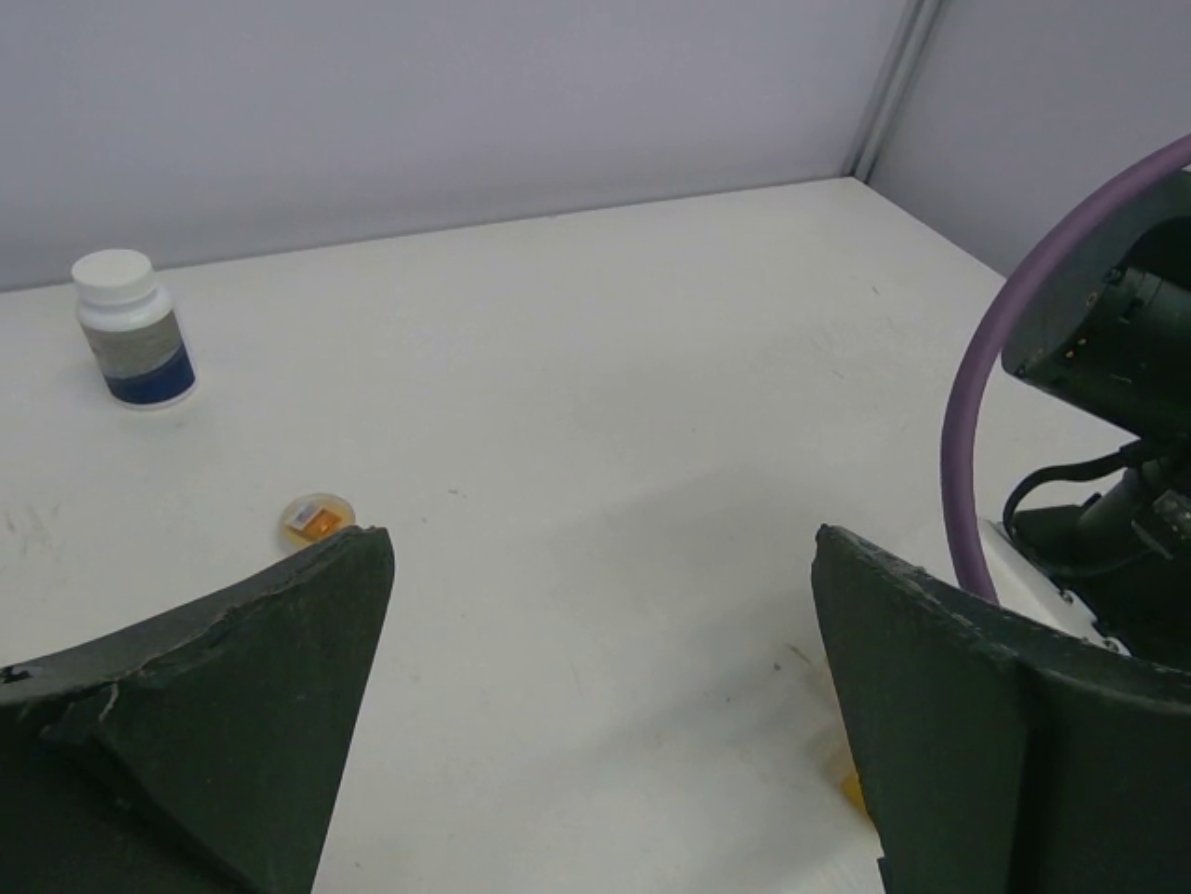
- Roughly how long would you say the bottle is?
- 0.093 m
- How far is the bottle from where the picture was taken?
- 0.404 m
